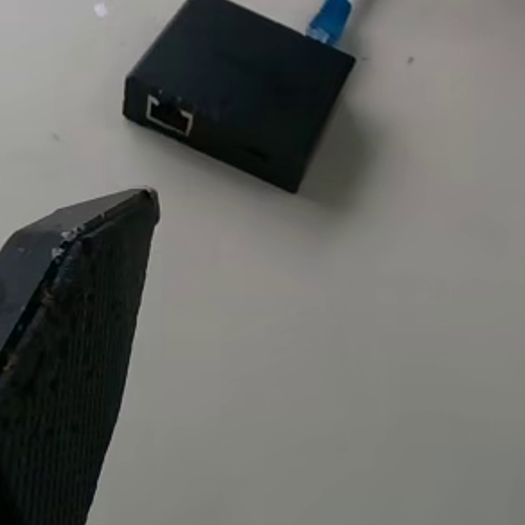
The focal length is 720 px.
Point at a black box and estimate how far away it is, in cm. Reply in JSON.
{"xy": [229, 81], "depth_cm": 20.4}
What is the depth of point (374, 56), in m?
0.242
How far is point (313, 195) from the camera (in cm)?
20.7
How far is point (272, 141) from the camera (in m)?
0.198
